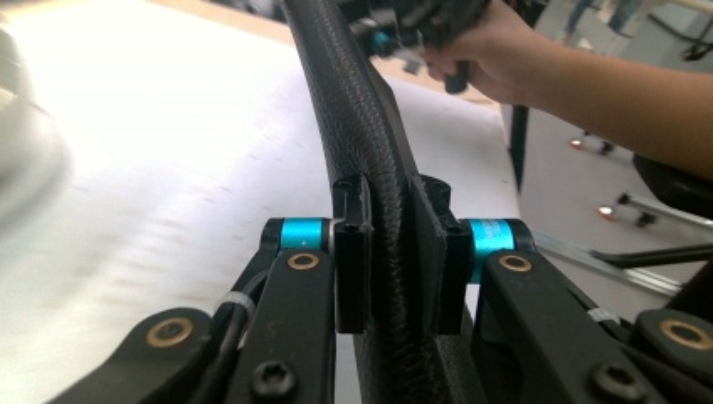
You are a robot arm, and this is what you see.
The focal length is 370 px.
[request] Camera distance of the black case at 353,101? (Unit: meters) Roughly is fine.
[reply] 0.13
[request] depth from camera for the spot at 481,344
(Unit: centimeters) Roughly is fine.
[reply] 8
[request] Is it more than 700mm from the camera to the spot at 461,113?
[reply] No
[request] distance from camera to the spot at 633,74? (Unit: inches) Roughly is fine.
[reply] 12
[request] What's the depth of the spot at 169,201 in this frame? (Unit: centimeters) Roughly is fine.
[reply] 24
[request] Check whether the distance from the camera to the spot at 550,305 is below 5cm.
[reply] No
